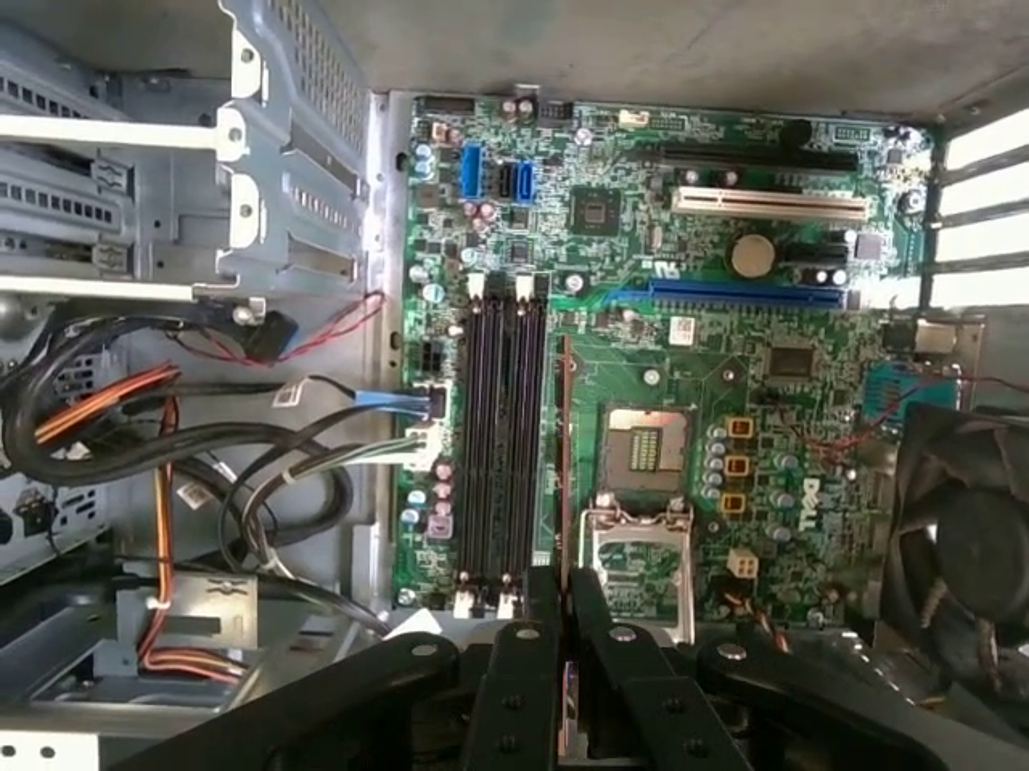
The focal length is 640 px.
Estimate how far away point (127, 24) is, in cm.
23.7
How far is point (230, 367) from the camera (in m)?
0.31
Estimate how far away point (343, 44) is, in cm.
24.5
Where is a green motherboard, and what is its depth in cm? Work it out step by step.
Pixel: (645, 344)
Endpoints: (403, 350), (863, 386)
Span in the image = sqrt((863 - 403)^2 + (386 - 350)^2) = 461 px
Actual span: about 22.3 cm
Depth = focal length * actual span / span in the image = 640 * 22.3 / 461 = 31.0 cm
